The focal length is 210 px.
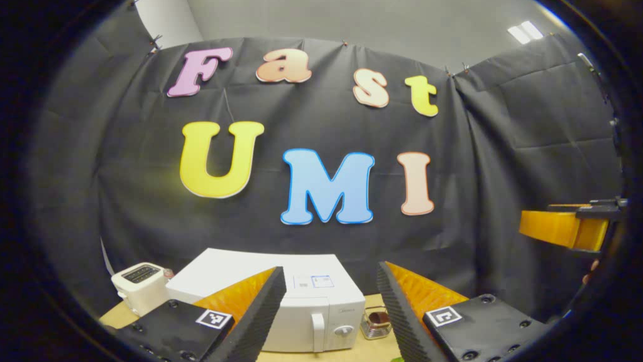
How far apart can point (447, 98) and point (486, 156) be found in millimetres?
464

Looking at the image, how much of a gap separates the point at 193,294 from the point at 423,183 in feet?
3.02

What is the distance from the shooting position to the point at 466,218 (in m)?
0.78

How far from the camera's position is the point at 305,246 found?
719 millimetres

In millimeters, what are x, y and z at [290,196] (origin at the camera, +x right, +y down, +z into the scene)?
(-116, 64, 730)

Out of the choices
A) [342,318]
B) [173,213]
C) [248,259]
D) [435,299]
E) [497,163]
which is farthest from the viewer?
[497,163]

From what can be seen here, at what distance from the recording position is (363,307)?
0.33 meters

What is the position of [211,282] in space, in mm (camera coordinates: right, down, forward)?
(-246, 256, 344)

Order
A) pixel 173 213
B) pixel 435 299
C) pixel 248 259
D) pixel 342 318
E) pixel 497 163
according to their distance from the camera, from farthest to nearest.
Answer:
pixel 497 163 → pixel 173 213 → pixel 248 259 → pixel 342 318 → pixel 435 299

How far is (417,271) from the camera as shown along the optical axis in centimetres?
73.7

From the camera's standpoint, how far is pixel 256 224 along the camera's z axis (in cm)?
69.2

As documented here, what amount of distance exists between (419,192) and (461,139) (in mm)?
433

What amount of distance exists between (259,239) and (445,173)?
35.13 inches

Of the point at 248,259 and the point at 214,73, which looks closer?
the point at 248,259

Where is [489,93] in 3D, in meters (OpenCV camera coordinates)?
(0.939, -0.557, 0.719)

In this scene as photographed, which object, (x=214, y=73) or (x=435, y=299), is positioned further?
(x=214, y=73)

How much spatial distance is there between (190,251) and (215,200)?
0.26 meters

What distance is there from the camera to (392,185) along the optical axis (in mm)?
800

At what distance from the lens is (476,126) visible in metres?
0.82

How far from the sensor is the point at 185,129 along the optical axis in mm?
657

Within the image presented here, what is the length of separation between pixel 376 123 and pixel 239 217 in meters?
0.71

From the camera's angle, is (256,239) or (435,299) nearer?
(435,299)

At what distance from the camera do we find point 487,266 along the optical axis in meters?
0.63
